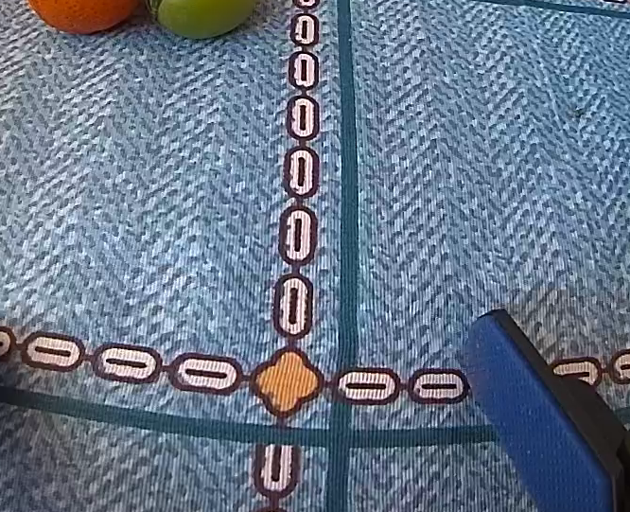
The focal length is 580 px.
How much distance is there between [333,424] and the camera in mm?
108

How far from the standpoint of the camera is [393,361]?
0.378 ft

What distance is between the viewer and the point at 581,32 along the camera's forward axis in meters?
0.163

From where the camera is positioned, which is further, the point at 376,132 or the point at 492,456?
the point at 376,132

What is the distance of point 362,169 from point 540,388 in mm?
67

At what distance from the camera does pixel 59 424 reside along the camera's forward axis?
101mm

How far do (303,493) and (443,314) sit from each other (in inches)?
1.81

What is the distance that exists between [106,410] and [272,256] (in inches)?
1.82

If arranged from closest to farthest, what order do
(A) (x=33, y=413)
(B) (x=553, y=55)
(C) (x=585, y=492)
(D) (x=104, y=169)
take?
(C) (x=585, y=492), (A) (x=33, y=413), (D) (x=104, y=169), (B) (x=553, y=55)

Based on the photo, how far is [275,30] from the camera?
0.152 meters

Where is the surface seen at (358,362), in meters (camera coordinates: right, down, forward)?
(0.009, 0.021, 0.114)

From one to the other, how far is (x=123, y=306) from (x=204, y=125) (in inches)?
1.91

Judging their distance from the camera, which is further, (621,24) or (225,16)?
(621,24)

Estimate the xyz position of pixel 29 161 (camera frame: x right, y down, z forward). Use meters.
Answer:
(-0.068, -0.021, 0.125)

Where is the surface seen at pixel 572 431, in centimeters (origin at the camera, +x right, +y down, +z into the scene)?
(3.8, 2.7, 7.8)

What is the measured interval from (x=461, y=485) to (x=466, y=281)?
0.043m

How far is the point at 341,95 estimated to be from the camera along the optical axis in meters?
0.142

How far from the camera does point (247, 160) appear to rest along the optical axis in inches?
5.15

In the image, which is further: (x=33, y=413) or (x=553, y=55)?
(x=553, y=55)

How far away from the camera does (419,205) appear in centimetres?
13.1

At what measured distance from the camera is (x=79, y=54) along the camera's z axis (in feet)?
0.466

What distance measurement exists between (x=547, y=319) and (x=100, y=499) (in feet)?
0.318

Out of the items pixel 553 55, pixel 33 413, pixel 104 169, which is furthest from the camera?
pixel 553 55
